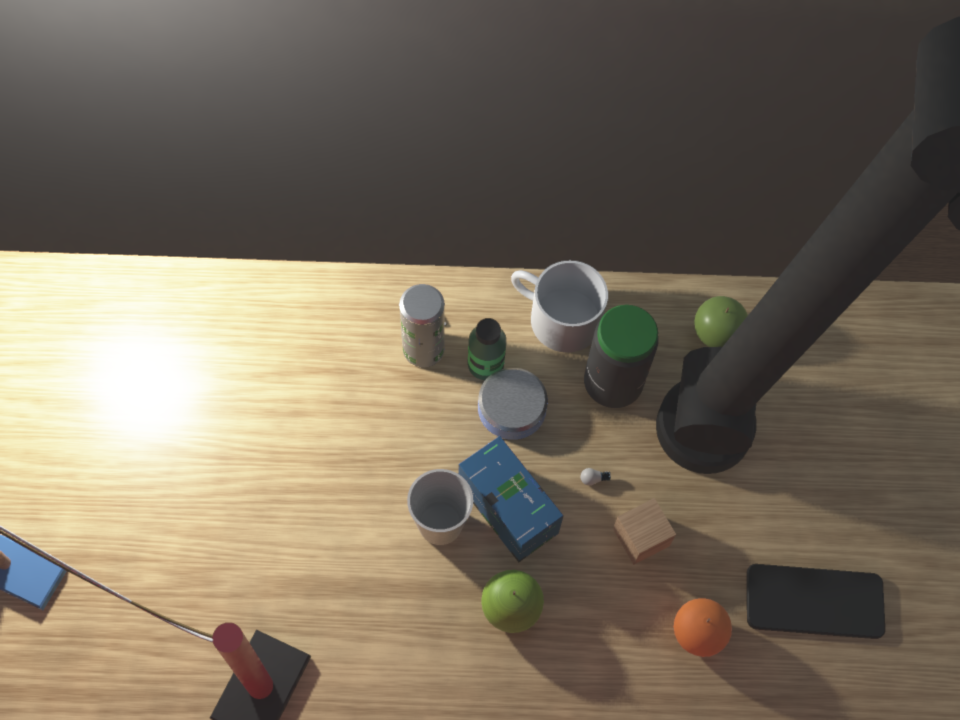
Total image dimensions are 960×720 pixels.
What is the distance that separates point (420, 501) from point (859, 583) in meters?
0.526

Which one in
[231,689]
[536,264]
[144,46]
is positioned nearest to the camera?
[231,689]

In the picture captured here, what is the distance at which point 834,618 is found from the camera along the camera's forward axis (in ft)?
5.118

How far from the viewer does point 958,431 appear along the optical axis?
5.473ft

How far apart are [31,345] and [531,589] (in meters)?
0.702

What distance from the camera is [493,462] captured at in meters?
1.558

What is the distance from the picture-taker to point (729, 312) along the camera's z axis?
65.26 inches

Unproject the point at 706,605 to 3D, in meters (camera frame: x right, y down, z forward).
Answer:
(0.256, 0.277, 1.514)

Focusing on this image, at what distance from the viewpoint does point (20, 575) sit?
154.9 centimetres

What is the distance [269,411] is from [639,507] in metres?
0.468

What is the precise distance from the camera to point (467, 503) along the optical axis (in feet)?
5.061

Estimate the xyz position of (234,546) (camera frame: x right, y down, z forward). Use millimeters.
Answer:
(-290, 221, 1585)

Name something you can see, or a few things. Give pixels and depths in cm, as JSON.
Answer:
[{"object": "jar", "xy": [621, 356], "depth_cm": 153.3}, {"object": "cup", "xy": [440, 505], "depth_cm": 160.8}]

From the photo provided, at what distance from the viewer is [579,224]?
2186mm

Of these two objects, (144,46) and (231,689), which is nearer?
(231,689)

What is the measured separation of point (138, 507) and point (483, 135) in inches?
29.21

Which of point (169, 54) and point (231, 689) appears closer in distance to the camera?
point (231, 689)

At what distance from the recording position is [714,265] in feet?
7.556
